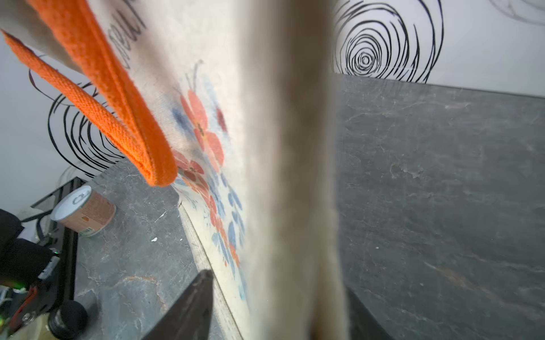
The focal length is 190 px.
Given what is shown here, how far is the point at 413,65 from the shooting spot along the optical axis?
1.391 feet

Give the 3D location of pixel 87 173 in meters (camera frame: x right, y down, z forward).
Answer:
(-0.555, 0.013, 0.585)

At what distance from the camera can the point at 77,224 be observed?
1.179 ft

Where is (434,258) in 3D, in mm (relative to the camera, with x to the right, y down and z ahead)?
(178, 88, 202)

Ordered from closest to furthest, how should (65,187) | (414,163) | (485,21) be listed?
(414,163) → (485,21) → (65,187)

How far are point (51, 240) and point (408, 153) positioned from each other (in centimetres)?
68.4

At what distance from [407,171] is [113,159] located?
2.533 ft

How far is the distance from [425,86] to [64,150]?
912mm

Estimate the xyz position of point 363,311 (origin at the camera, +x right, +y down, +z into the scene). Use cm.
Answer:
(3.4, 4.7, 6.7)

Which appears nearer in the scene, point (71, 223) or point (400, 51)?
point (71, 223)

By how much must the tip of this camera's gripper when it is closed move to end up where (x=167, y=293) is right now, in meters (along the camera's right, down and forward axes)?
(-0.138, 0.109, 0.167)

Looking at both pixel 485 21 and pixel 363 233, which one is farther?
pixel 485 21

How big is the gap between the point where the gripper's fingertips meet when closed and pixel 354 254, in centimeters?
17.2

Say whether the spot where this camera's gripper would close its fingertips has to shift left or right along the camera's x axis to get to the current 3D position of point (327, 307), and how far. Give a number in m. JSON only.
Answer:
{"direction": "right", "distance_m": 0.016}

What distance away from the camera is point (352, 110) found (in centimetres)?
40.2

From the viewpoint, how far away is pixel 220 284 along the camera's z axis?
0.213m

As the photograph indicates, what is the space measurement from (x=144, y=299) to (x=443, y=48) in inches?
25.88

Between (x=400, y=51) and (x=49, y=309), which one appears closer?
(x=49, y=309)

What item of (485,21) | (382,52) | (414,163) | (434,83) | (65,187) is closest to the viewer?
(414,163)

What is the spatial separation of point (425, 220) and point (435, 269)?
5.3 cm

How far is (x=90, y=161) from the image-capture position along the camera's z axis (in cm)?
57.8

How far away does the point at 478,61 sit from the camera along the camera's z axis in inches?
13.67

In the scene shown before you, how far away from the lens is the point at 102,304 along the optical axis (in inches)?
11.00

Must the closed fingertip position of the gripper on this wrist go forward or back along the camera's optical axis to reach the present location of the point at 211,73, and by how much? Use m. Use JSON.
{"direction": "back", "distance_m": 0.041}

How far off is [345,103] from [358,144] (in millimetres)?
134

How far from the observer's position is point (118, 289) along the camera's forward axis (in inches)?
11.27

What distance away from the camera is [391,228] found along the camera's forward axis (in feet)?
0.762
